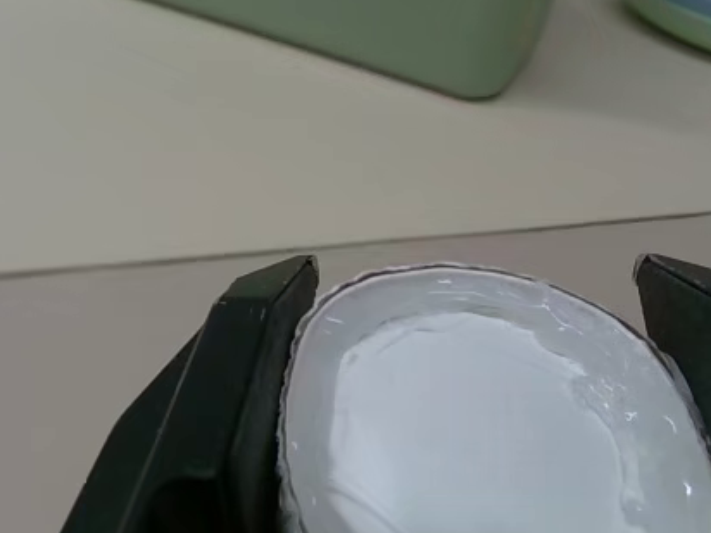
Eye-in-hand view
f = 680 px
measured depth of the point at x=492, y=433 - 7.2 cm.
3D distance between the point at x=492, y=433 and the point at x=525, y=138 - 24.1 cm.
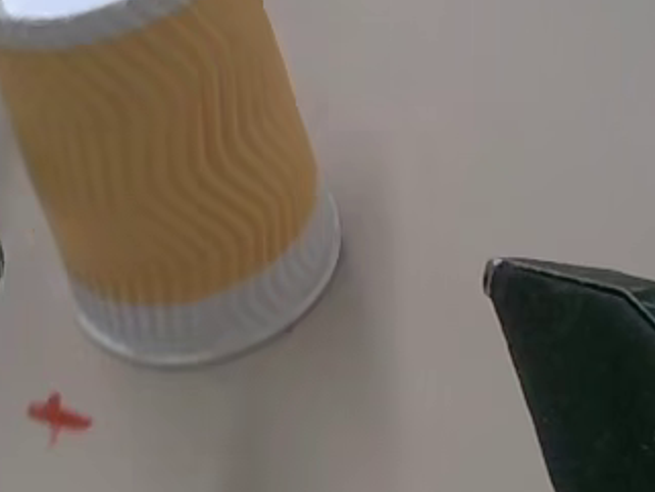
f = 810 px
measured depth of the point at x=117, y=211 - 15.5 cm.
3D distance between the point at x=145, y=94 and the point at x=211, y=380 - 7.0 cm.
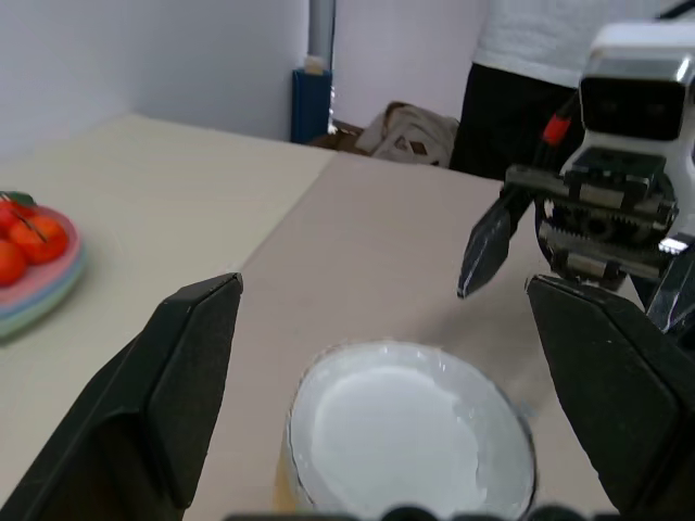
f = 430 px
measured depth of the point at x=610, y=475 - 6.9 cm.
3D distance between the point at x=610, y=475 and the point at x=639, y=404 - 1.5 cm.
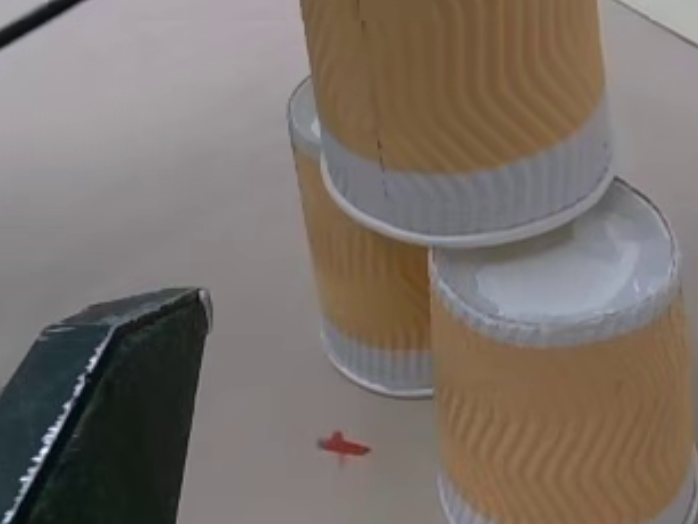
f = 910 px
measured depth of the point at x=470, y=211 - 18.8 cm.
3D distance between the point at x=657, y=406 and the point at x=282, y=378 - 13.6 cm.
